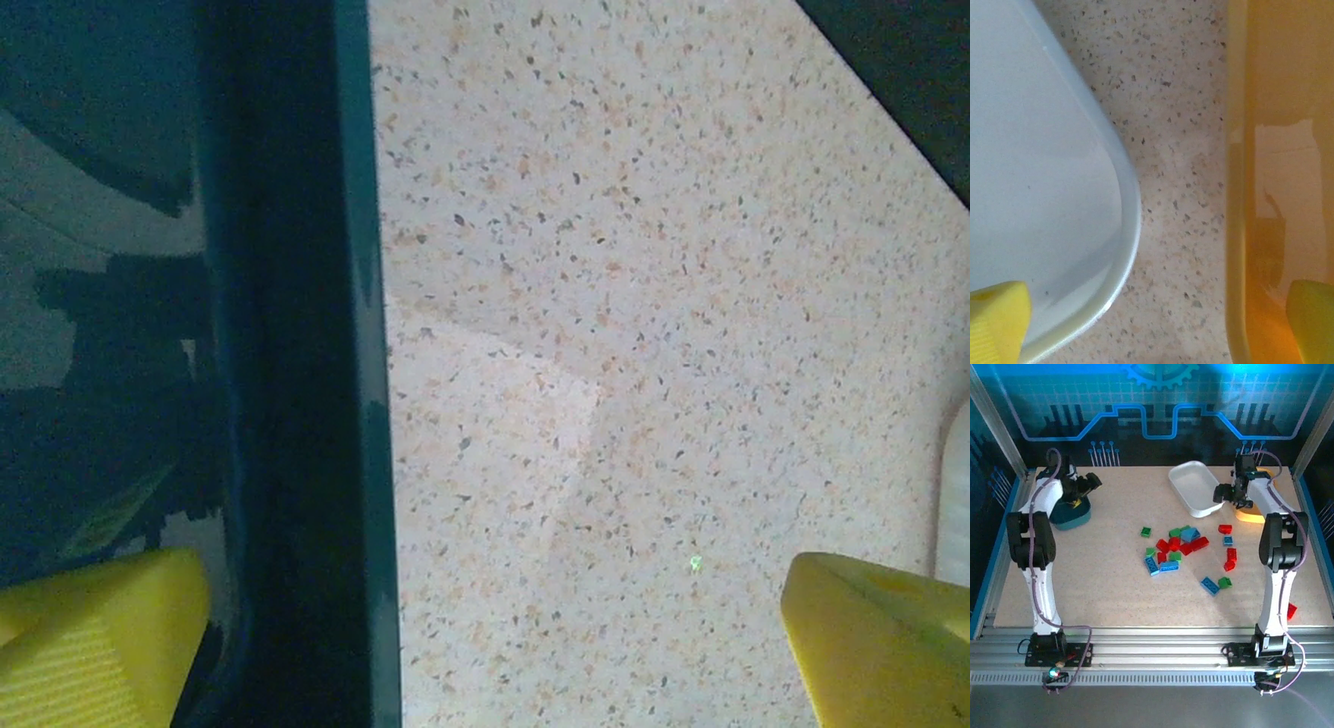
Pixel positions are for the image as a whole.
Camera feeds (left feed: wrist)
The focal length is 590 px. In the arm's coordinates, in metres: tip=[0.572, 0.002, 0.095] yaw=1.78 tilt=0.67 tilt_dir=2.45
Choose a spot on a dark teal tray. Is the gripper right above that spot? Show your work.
Dark teal tray: at (288, 379)
Where the gripper would land: (345, 471)
Gap right in the picture ≈ -0.021 m
Gap up in the picture ≈ 0.029 m
Picture right, in the arm's axes = (cos(yaw), sin(yaw)) = (cos(1.78), sin(1.78)) = (-0.208, 0.978)
Picture up, in the arm's axes = (-sin(yaw), cos(yaw)) = (-0.978, -0.208)
Move = gap right * picture right + gap up * picture up = -0.021 * (-0.208, 0.978) + 0.029 * (-0.978, -0.208) = (-0.024, -0.027) m
Goal = tip + move = (0.572, 0.002) + (-0.024, -0.027) = (0.548, -0.025) m
Distance to move = sqrt((-0.024)^2 + (-0.027)^2) = 0.036 m
Lined up (within 0.02 m)? 0.036 >= 0.02, so no
